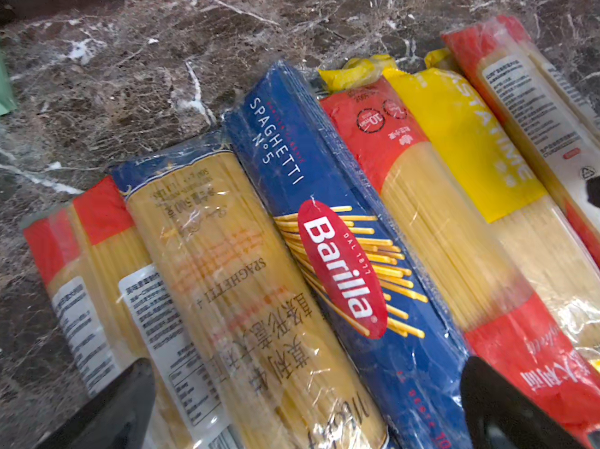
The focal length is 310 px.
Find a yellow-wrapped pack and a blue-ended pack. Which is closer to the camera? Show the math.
Yellow-wrapped pack: at (490, 170), depth ~ 25.5 cm
Blue-ended pack: at (383, 306), depth ~ 17.2 cm
Depths: 17.2 < 25.5
Closer to the camera: blue-ended pack
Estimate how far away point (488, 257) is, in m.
0.20
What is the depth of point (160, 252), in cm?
19.1
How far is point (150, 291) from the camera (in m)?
0.20
